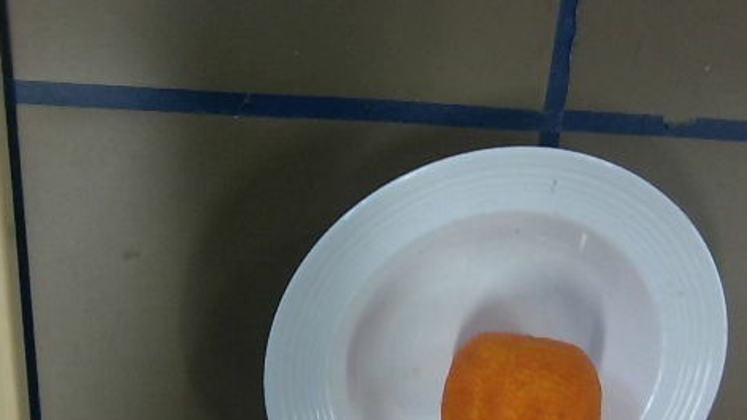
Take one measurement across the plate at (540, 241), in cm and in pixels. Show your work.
True size ≈ 21.9 cm
Opposite edges: (267, 355), (724, 355)
Size in the image = 724 − 267 = 457 px
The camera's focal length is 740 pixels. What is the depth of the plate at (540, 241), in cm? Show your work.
Distance from the camera = focal length × true size / size in the image = 740 × 21.9 / 457 = 35.5 cm
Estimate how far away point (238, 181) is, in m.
0.331
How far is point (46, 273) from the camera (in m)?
0.335
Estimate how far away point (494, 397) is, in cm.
32.2
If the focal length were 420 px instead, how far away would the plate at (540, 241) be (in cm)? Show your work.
Distance from the camera = focal length × true size / size in the image = 420 × 21.9 / 457 = 20.1 cm
